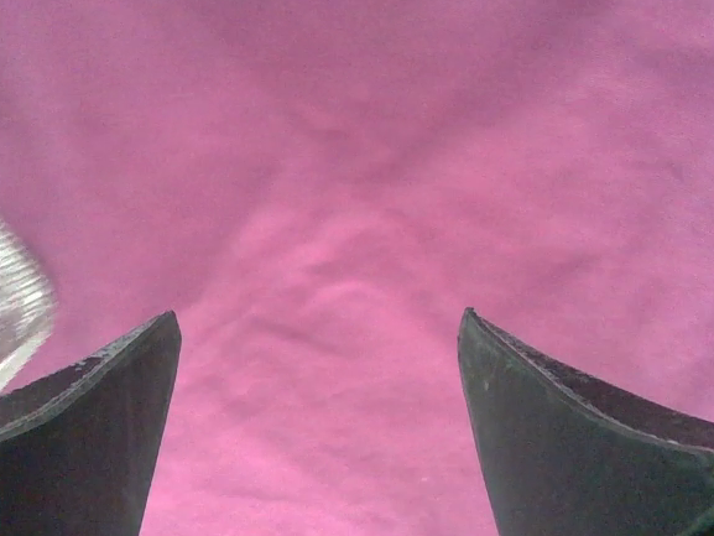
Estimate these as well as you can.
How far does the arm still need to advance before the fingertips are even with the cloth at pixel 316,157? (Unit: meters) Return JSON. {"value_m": 0.099}
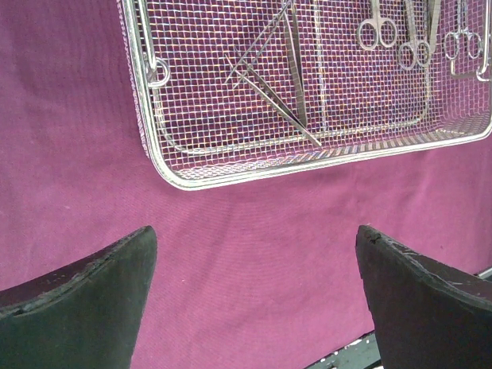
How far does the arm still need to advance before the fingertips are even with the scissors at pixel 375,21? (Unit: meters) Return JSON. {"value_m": 0.270}
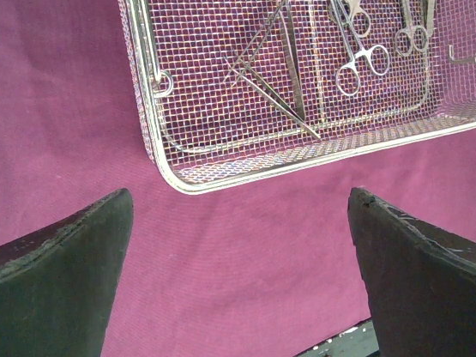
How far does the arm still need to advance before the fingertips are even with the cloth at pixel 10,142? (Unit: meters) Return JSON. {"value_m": 0.083}
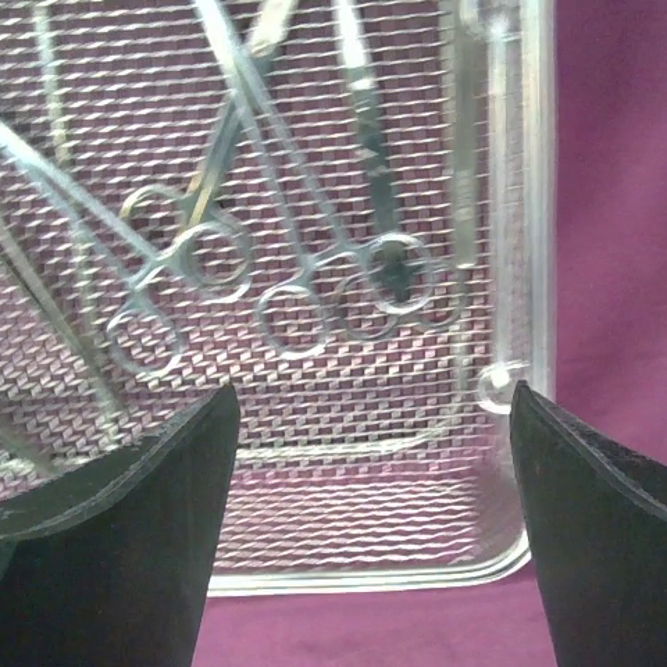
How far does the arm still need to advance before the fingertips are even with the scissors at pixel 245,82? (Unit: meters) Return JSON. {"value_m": 0.131}
